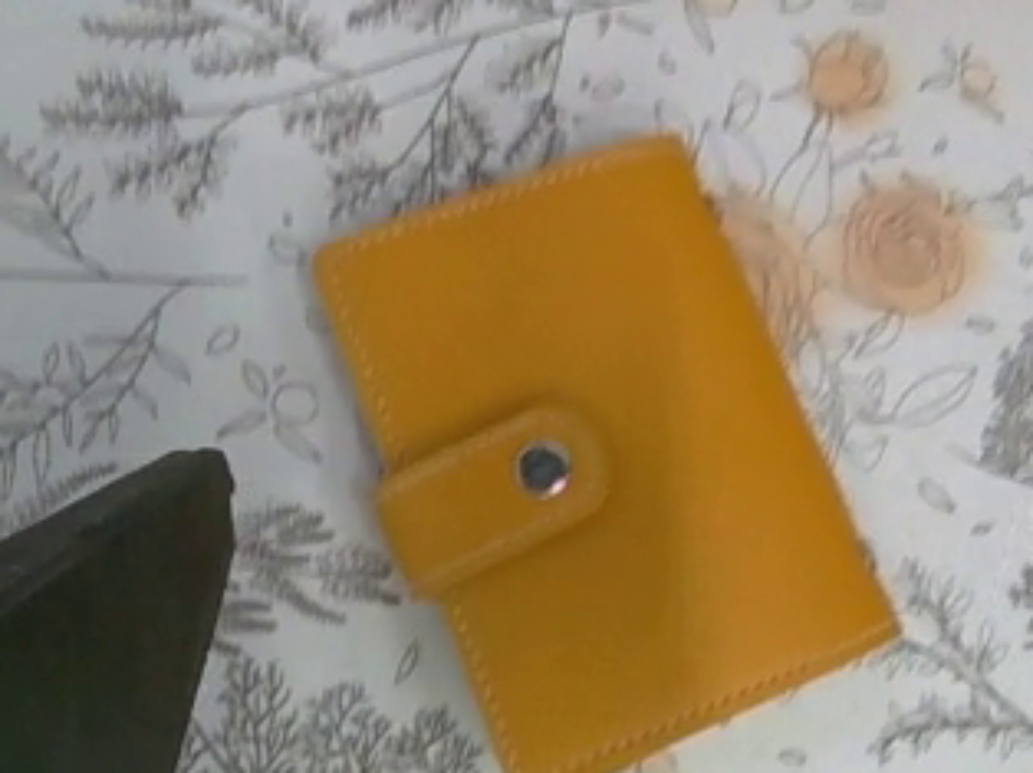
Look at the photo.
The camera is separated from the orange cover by 248 mm.
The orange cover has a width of 77 mm.
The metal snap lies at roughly 243 mm from the camera.
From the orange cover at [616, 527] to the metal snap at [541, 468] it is 17 mm.
